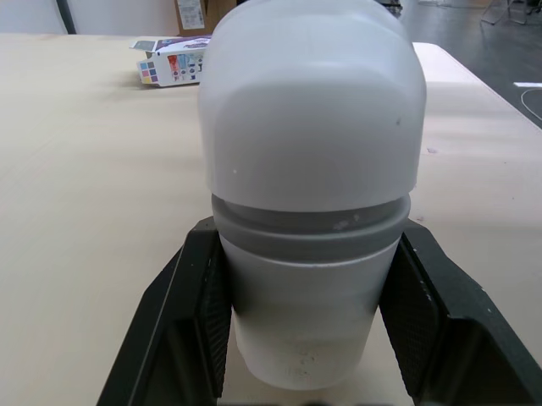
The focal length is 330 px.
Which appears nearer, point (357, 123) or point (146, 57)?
point (357, 123)

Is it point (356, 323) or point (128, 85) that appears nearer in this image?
point (356, 323)

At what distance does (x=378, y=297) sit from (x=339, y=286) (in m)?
0.020

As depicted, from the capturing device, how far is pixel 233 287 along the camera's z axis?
0.079 meters

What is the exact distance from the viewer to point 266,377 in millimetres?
93

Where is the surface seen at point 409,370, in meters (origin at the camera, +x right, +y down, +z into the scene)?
(0.030, 0.036, 0.070)

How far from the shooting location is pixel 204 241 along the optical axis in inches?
2.90

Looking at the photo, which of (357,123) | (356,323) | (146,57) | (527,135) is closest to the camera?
(357,123)

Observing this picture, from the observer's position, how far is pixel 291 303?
69mm

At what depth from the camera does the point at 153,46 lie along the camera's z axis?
0.337 m

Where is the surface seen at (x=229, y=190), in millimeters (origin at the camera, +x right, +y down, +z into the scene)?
(-8, -2, 61)

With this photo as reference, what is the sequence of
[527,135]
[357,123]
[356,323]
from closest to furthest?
[357,123], [356,323], [527,135]

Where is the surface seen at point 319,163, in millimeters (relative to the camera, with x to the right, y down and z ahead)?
(8, -7, 55)

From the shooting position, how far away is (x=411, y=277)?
66 millimetres

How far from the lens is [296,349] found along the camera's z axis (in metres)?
0.081

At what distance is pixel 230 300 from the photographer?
0.279ft

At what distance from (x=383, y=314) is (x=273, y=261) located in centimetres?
4.0

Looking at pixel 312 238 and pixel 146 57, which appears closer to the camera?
pixel 312 238

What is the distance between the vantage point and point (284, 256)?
0.204ft

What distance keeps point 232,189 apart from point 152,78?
0.318 m

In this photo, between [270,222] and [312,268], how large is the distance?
12 mm

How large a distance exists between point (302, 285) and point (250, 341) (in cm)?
3.3
